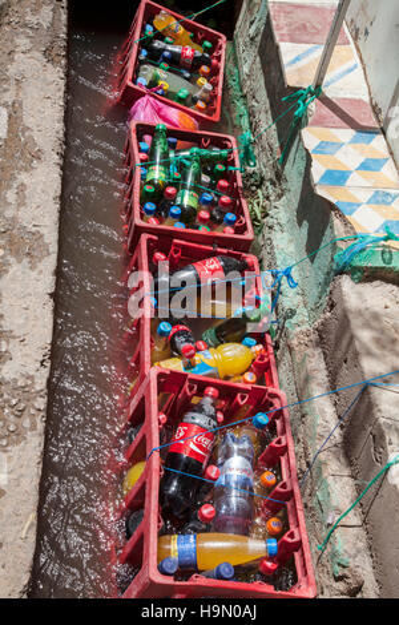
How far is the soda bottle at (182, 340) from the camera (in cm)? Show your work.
Edges: (180, 324), (180, 355)
Real size ≈ 20.4 cm
Size in pixels = 355 − 324 = 31 px
Focal length ≈ 560 px
Depth = focal length × real size / size in pixels = 560 × 20.4 / 31 = 368.5 cm
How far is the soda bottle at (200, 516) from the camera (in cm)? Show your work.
Edges: (211, 503), (190, 534)
Real size ≈ 19.2 cm
Size in pixels = √((211 − 190)² + (534 − 503)²) = 37 px
Depth = focal length × real size / size in pixels = 560 × 19.2 / 37 = 290.6 cm
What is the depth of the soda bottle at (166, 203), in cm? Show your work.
Edges: (174, 186), (160, 220)
Real size ≈ 29.2 cm
Size in pixels = √((174 − 160)² + (220 − 186)²) = 37 px
Depth = focal length × real size / size in pixels = 560 × 29.2 / 37 = 441.9 cm
